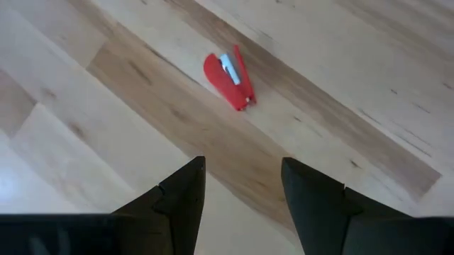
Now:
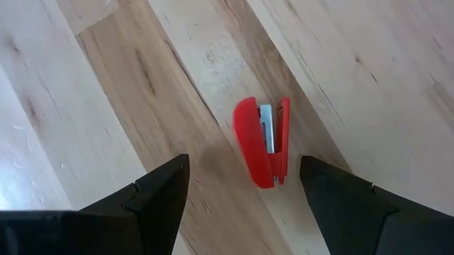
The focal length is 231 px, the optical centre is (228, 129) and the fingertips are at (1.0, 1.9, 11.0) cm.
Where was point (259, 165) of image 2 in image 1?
[233, 94]
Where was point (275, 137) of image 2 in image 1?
[237, 72]
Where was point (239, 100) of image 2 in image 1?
[204, 60]
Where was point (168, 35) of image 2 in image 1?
[145, 42]
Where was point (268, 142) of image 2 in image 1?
[233, 77]
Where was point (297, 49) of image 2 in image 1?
[234, 13]
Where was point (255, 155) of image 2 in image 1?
[228, 90]
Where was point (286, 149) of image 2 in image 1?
[247, 76]
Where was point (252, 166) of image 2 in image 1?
[229, 98]
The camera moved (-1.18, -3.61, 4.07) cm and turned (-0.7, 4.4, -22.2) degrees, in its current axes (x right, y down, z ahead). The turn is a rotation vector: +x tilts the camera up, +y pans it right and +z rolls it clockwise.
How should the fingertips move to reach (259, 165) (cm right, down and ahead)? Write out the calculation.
In image 1: (233, 94)
Lens distortion: small
With the camera's turn undone = (233, 94) rotated by (0.7, -4.4, 22.2) degrees = (229, 92)
Disparity in y = 92 − 165 = -73 px
Pixels from centre = 92 − 129 = -37 px
Depth = (focal length × move down − pixels from centre × move ahead) ÷ disparity = (231 × (-3.61) − (-37) × 4.07) ÷ (-73) = (-833.91 − (-150.59)) ÷ (-73) = -683.32 ÷ (-73) = 9.4 cm
Right of the camera = (x − centre x) × depth ÷ focal length = (259 − 228) × 9.4 ÷ 231 = 1.3 cm
Down from the camera = (y − centre y) × depth ÷ focal length = (165 − 129) × 9.4 ÷ 231 = 1.5 cm
Offset = (right, down, depth) − fingertips = (1.3, 1.5, 9.4) − (1.0, 1.9, 11.0) = (0.3, -0.4, -1.6) cm
Between the fingers? yes
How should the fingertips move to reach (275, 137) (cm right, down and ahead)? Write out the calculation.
In image 1: (237, 72)
Lens distortion: small
With the camera's turn undone = (237, 72) rotated by (0.7, -4.4, 22.2) degrees = (241, 74)
Disparity in y = 74 − 137 = -63 px
Pixels from centre = 74 − 129 = -55 px
Depth = (focal length × move down − pixels from centre × move ahead) ÷ disparity = (231 × (-3.61) − (-55) × 4.07) ÷ (-63) = (-833.91 − (-223.85)) ÷ (-63) = -610.06 ÷ (-63) = 9.7 cm
Right of the camera = (x − centre x) × depth ÷ focal length = (275 − 228) × 9.7 ÷ 231 = 2.0 cm
Down from the camera = (y − centre y) × depth ÷ focal length = (137 − 129) × 9.7 ÷ 231 = 0.3 cm
Offset = (right, down, depth) − fingertips = (2.0, 0.3, 9.7) − (1.0, 1.9, 11.0) = (1.0, -1.6, -1.3) cm
Between the fingers? no
